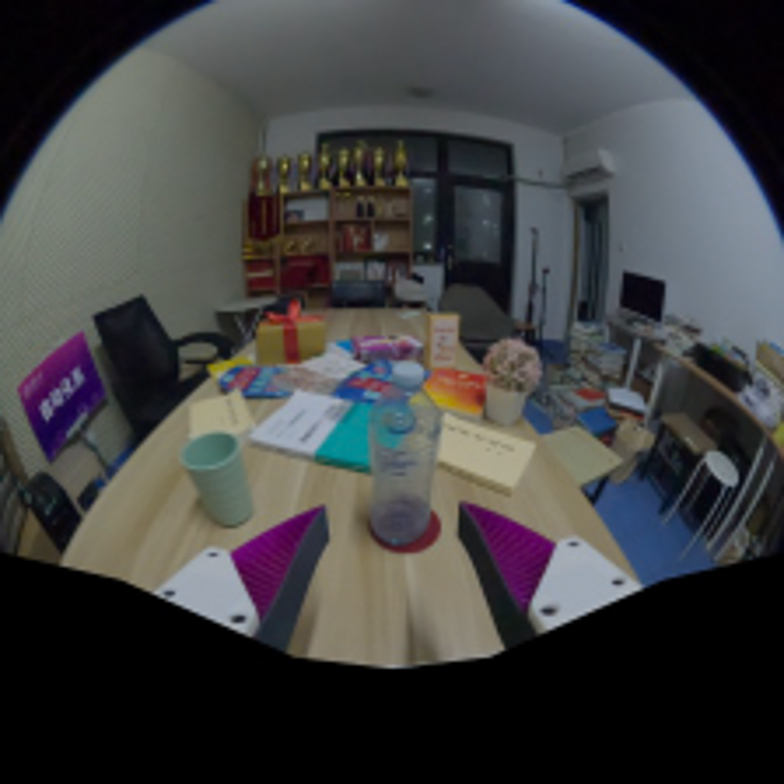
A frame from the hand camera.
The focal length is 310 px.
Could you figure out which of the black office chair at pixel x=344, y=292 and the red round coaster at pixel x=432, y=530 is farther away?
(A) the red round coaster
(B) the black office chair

(B)

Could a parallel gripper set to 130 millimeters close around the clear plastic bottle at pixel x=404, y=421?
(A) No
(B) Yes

(B)

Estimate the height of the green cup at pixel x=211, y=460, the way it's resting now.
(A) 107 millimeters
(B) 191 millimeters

(A)

